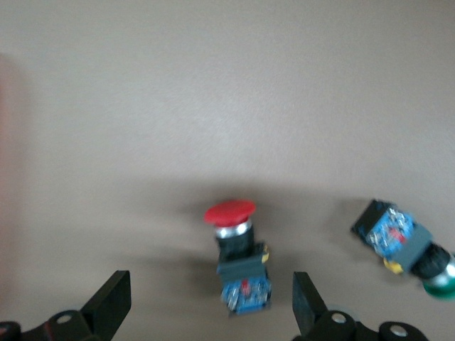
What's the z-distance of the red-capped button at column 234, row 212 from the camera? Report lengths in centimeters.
From where the picture was taken, the red-capped button at column 234, row 212 is about 19.9 cm away.
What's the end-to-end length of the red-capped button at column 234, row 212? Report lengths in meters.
Based on the photo, the length of the red-capped button at column 234, row 212 is estimated at 0.036 m.
